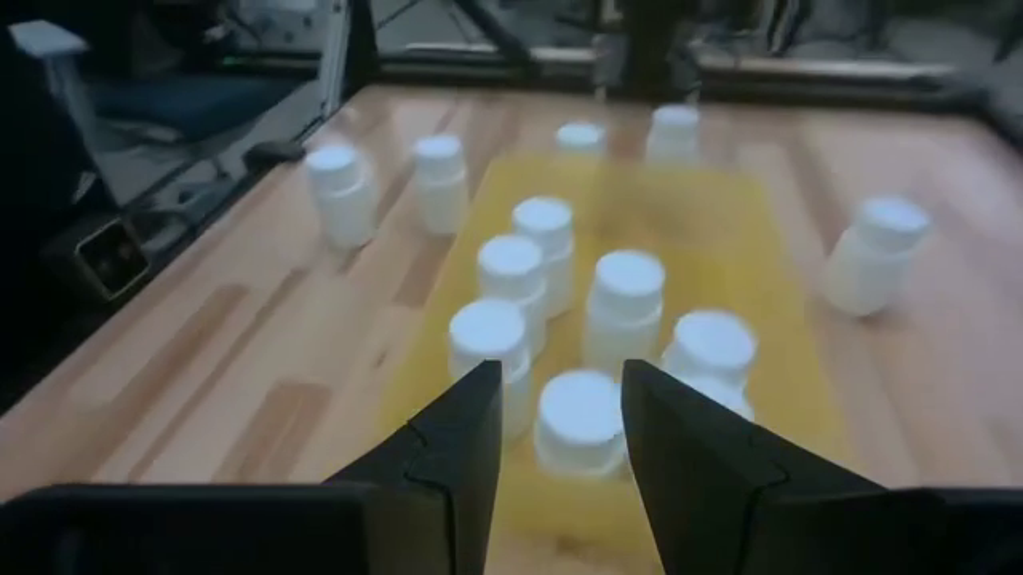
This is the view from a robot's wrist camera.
**Question:** Can u tell how long the white bottle near x=875, y=248 is
(1) 13.8 cm (2) 2.6 cm (3) 4.5 cm (4) 7.8 cm
**Answer:** (4) 7.8 cm

**Question:** I'd like the distance from the camera to the tray.
(1) 59.7 cm (2) 38.7 cm
**Answer:** (2) 38.7 cm

**Question:** Estimate the camera's range to the white bottle near x=875, y=248.
(1) 31.4 cm (2) 48.8 cm (3) 20.2 cm
**Answer:** (1) 31.4 cm

